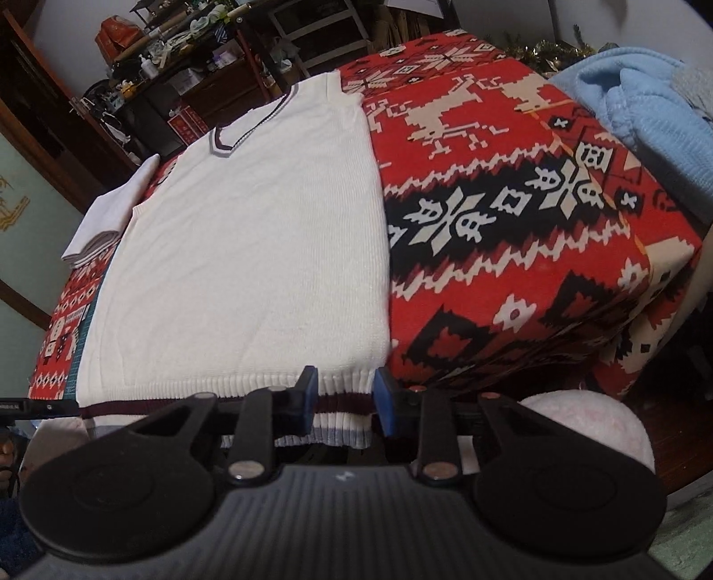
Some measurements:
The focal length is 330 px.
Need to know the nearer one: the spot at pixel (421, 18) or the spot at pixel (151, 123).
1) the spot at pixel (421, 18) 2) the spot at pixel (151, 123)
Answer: 1) the spot at pixel (421, 18)
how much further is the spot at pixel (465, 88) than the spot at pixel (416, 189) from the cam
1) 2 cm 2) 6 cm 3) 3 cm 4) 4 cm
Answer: 2) 6 cm
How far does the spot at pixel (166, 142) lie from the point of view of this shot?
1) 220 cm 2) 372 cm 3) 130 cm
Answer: 1) 220 cm
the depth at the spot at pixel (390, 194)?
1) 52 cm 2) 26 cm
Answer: 2) 26 cm
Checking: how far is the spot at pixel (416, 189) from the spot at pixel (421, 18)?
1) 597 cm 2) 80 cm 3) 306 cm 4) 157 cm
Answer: 4) 157 cm
